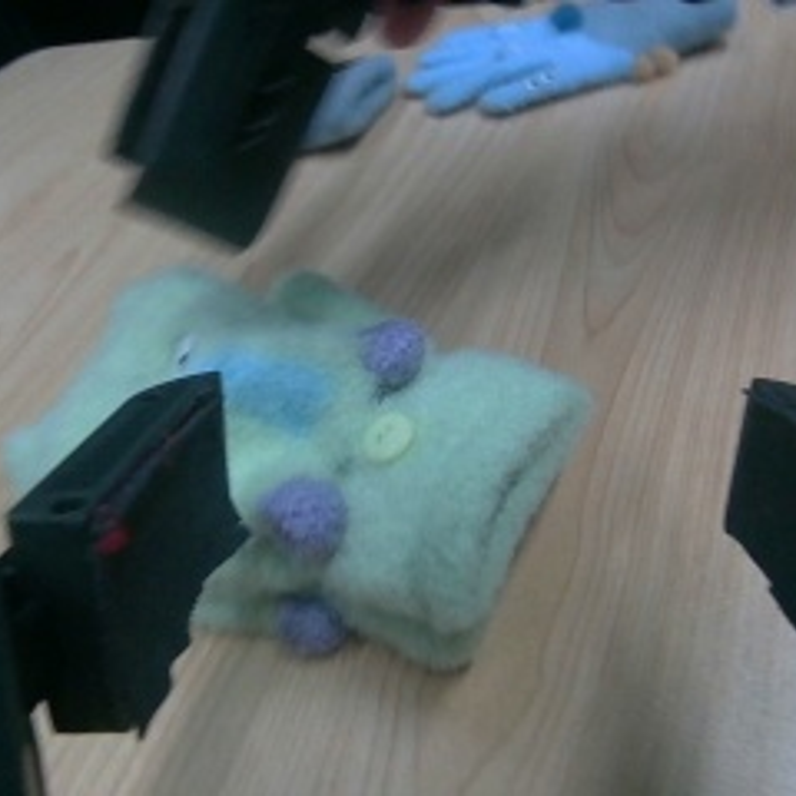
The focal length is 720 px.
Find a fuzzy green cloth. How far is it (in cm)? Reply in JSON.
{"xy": [396, 439], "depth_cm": 14.1}
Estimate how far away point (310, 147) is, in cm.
31.1
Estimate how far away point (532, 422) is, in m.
0.14
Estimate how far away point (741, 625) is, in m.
0.14
